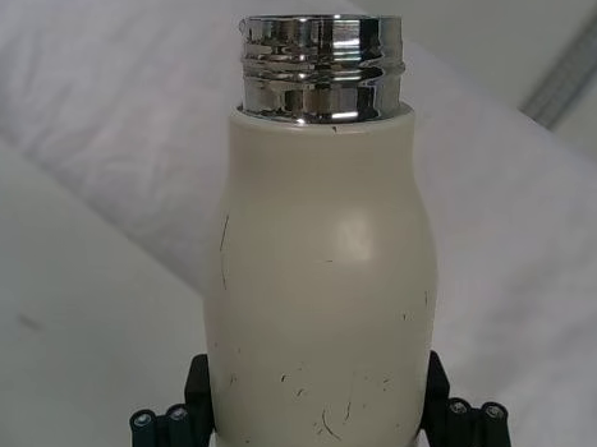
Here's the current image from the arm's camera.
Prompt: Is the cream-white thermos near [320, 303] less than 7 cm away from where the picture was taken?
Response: No

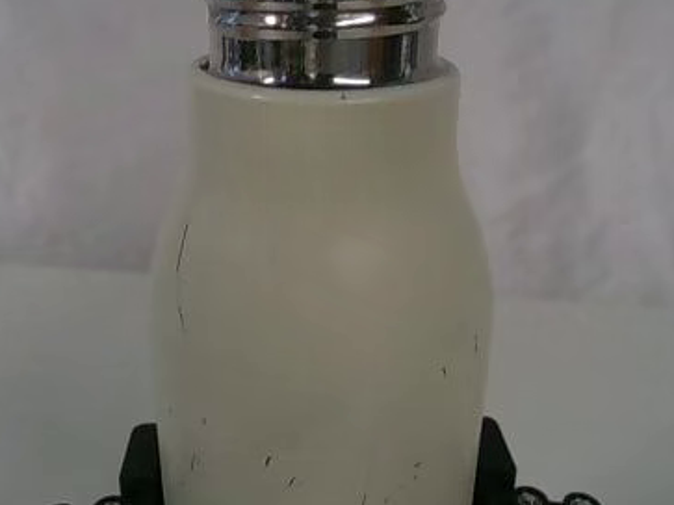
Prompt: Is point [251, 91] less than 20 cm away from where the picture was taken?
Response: Yes

